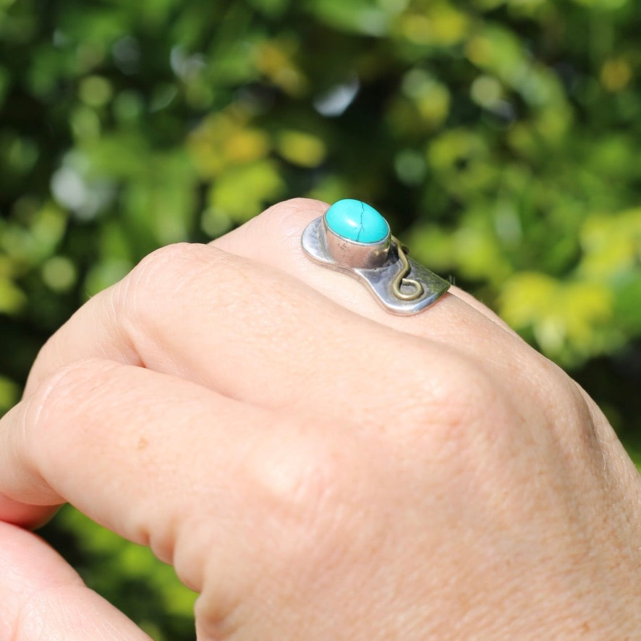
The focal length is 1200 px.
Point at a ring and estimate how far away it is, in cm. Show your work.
Pixel: (372, 256)
Endpoints: (315, 218), (434, 301)
Size in the image = √((434 − 315)² + (301 − 218)²) = 145 px
True size ≈ 1.9 cm
Distance = focal length × true size ÷ size in the image = 1200 × 1.9 ÷ 145 = 15.7 cm
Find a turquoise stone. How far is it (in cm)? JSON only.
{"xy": [357, 221], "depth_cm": 16.1}
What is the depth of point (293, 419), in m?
0.14
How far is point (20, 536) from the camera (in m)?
0.18
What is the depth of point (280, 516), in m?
0.14
